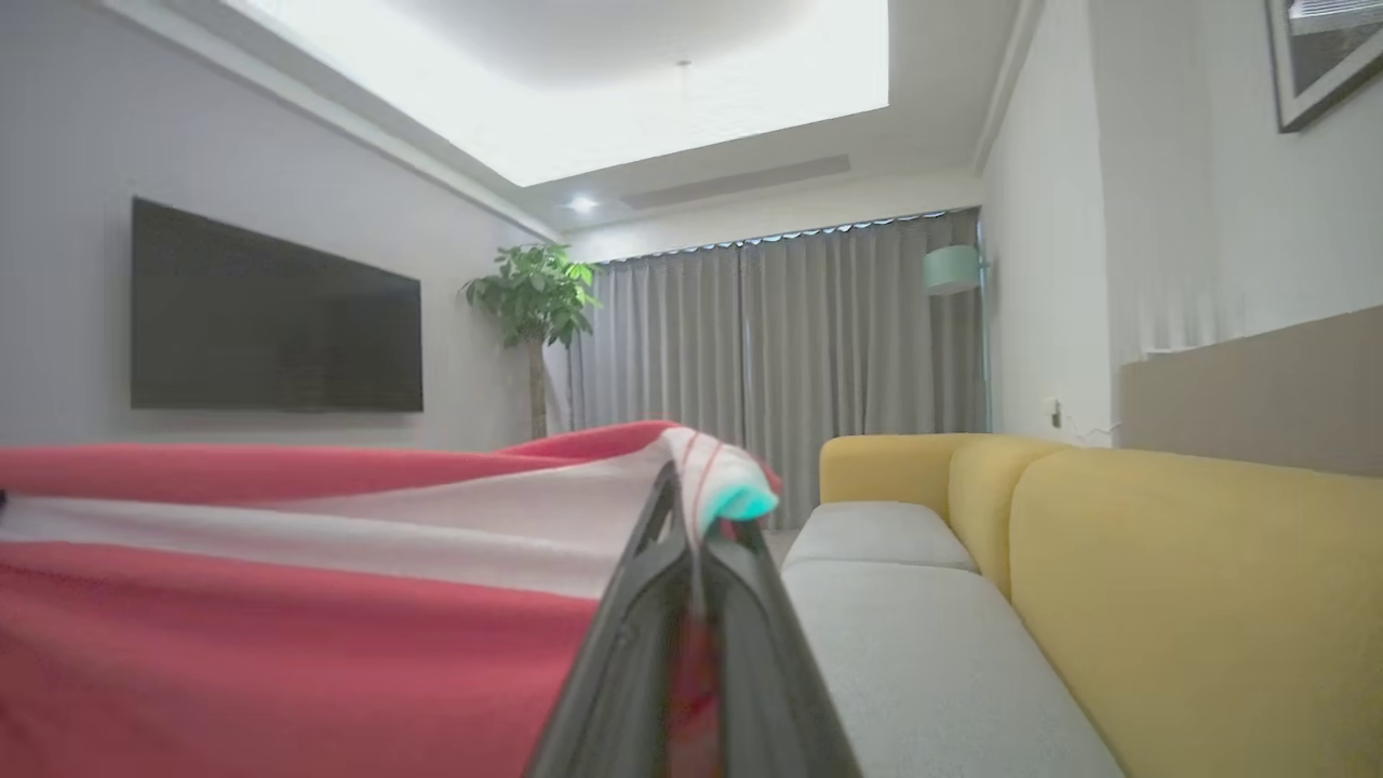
Query: A laser rangefinder at the camera fires one pulse that strikes both the potted plant at (535, 295) and the TV at (276, 325). Does the reflection off the potted plant at (535, 295) come back earlier?
Result: no
Query: Sorting objects by depth in ascending order, with depth measured from the camera, which comes first, the potted plant at (535, 295) or the TV at (276, 325)?
Result: the TV
Query: If a reach ended at the TV at (276, 325) instead of the potted plant at (535, 295), which way must the arm go to fix it, right or left?
Result: right
Query: In standard image coordinates, is the x value of the garment at (295, 612) greater than half the image width?
Result: no
Query: If this photo were turned upside down, would the TV at (276, 325) show up to the left or right of the potted plant at (535, 295)?
Result: right
